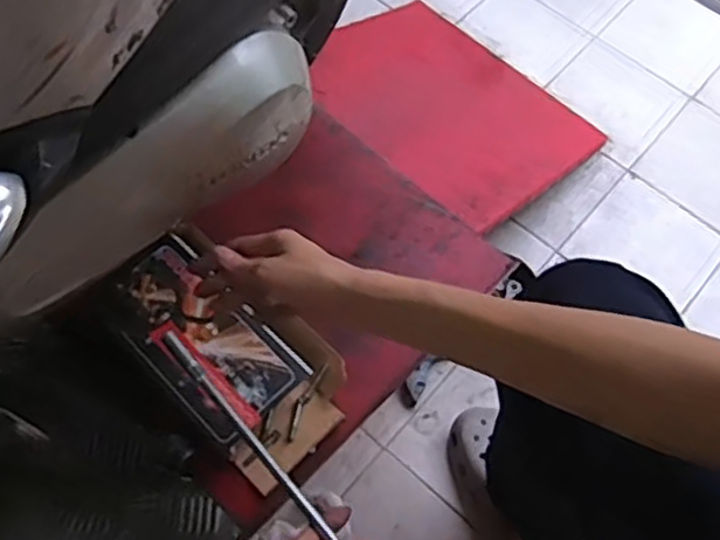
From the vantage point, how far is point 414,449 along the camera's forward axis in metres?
1.043

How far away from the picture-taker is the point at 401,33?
4.236 feet

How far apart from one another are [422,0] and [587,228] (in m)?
0.537

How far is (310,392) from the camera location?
2.514 feet

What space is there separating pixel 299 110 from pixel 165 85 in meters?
0.116

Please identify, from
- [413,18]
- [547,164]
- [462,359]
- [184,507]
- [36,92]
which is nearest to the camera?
[36,92]

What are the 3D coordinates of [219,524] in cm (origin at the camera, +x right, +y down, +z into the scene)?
(-13.0, 23.5, 71.9)

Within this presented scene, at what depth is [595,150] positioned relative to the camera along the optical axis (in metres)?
1.271

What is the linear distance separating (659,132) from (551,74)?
0.212 meters

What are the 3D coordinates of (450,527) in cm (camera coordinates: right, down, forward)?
(11.8, 33.5, 99.9)

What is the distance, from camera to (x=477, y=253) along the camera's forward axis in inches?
33.23

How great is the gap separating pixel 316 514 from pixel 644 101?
1070 millimetres

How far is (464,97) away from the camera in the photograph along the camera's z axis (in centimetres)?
124.3

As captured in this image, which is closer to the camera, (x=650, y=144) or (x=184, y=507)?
(x=184, y=507)

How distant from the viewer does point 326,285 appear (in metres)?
0.523

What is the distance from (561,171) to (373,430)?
497 mm

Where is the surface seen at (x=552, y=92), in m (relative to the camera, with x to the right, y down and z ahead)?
(0.334, -0.307, 1.328)

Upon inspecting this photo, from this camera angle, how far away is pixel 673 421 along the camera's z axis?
407 mm

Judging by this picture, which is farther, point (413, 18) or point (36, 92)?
point (413, 18)

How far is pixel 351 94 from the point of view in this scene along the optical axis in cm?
111.3

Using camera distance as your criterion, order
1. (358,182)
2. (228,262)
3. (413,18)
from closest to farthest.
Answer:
(228,262)
(358,182)
(413,18)

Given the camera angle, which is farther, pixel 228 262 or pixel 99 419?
pixel 99 419

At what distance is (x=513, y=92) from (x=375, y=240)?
0.581m
